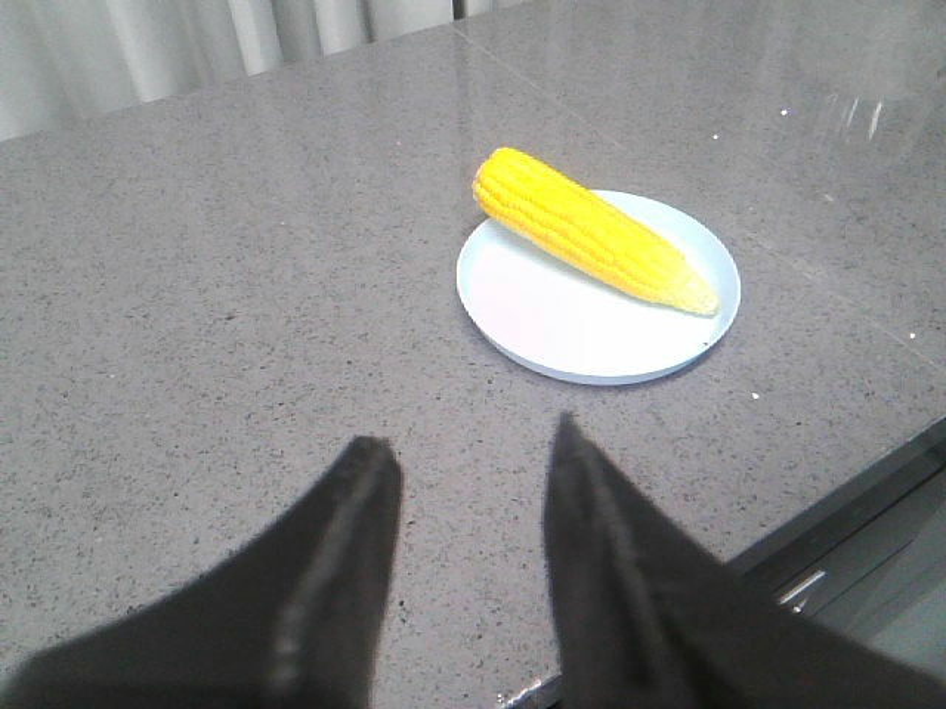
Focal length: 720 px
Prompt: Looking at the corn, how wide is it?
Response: 4.6 centimeters

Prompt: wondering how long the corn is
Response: 17.9 centimeters

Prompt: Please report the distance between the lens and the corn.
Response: 47.4 centimeters

